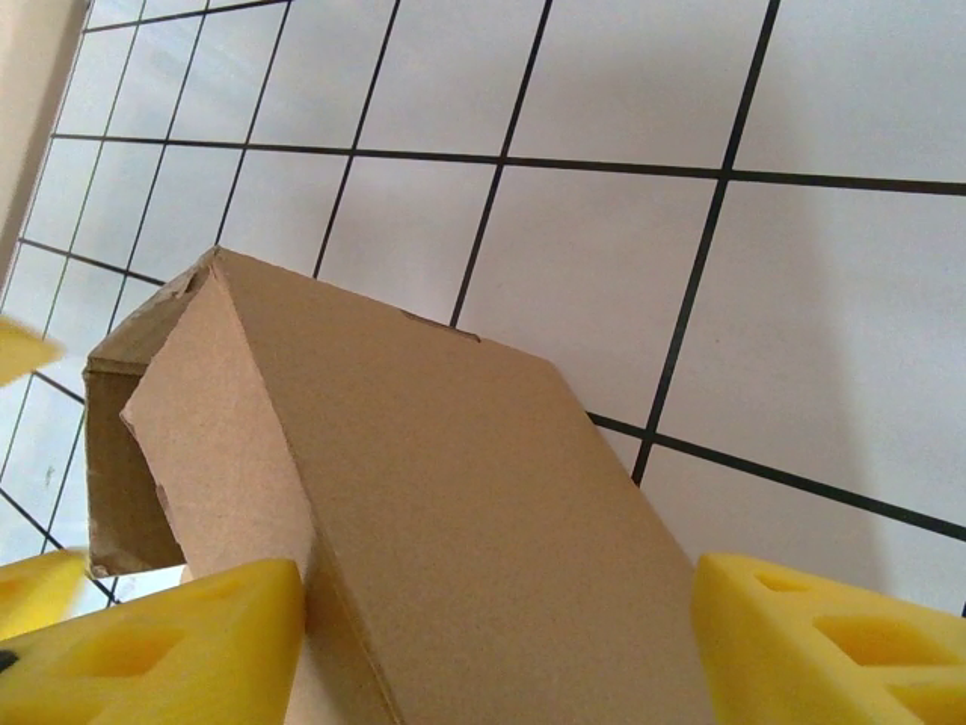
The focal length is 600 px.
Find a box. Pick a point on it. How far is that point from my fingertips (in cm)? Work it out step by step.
Where the fingertips would meet: pixel (495, 589), depth ~ 9.3 cm
Box: pixel (494, 577), depth ~ 11.1 cm
Ahead = object depth - fingertip depth = 11.1 - 9.3 = 1.8 cm
Right of the fingertips ~ 0.0 cm
Down from the fingertips ~ 0.5 cm
Straight-line distance = sqrt(ahead**2 + right**2 + down**2) = sqrt(1.8**2 + 0.0**2 + 0.5**2) = 1.9 cm
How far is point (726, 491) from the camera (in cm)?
20.1
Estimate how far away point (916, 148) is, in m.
0.188
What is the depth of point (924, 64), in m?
0.191
